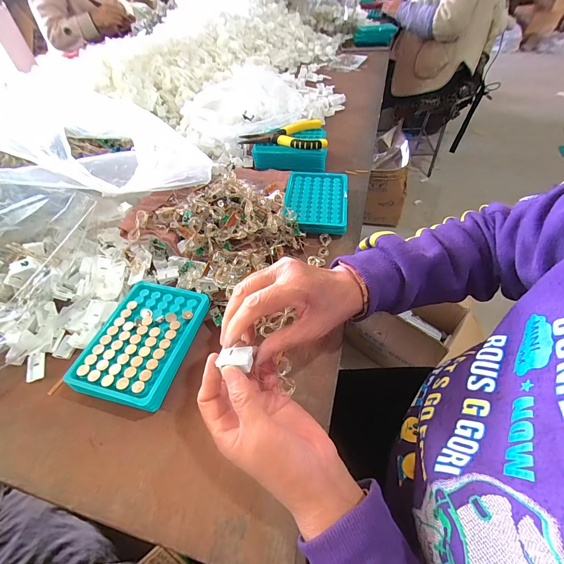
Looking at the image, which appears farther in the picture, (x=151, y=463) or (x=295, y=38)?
(x=295, y=38)

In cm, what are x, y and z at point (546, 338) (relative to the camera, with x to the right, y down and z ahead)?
(18.5, 4.0, 21.3)

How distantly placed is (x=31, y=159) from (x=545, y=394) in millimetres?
501

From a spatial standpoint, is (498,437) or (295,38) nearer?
(498,437)

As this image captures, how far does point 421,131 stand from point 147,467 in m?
2.375

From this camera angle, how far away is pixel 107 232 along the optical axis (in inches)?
17.11

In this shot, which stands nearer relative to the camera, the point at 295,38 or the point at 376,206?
the point at 295,38

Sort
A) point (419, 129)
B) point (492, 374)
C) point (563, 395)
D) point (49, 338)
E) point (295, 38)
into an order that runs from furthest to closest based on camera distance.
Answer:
point (419, 129) → point (295, 38) → point (49, 338) → point (492, 374) → point (563, 395)

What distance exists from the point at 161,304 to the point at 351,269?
21.8 cm

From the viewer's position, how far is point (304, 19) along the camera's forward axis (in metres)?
1.079

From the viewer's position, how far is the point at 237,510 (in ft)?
0.785

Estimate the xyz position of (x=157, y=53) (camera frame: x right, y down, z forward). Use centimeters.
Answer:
(-30.8, -56.6, 75.1)

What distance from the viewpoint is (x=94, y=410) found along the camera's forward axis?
29.6 cm

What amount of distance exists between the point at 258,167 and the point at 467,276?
40.5 centimetres

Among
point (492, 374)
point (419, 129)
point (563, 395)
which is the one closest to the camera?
point (563, 395)

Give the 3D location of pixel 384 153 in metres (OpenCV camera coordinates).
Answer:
(0.524, -0.653, 1.545)

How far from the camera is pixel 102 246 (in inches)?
16.90

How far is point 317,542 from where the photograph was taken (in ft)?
0.665

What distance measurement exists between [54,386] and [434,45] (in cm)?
178.3

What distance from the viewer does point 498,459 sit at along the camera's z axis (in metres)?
0.202

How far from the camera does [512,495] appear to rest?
0.567 ft

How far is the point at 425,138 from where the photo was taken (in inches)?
82.75

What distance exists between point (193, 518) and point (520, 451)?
238 mm
